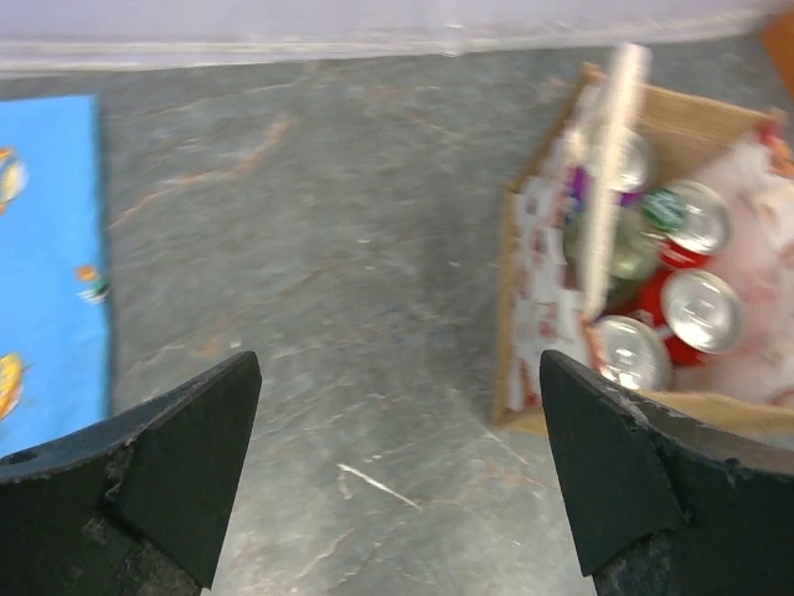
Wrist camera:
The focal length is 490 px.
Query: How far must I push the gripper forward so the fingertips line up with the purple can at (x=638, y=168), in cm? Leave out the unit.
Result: 20
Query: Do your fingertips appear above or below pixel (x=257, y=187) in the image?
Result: below
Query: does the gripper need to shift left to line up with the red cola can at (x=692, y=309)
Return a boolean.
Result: false
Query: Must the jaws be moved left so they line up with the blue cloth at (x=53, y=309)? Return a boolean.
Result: true
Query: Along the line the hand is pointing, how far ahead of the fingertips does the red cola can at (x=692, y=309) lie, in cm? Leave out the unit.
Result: 10
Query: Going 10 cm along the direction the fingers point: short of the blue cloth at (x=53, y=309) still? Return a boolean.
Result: true
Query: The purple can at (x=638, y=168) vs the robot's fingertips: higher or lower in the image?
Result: higher
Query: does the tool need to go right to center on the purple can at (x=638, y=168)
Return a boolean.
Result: true
